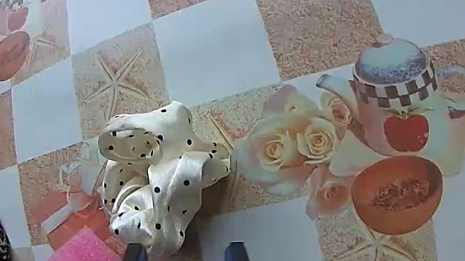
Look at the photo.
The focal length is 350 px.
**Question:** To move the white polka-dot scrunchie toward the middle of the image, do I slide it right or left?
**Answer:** Right

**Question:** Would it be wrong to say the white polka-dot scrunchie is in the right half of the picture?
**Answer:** Yes

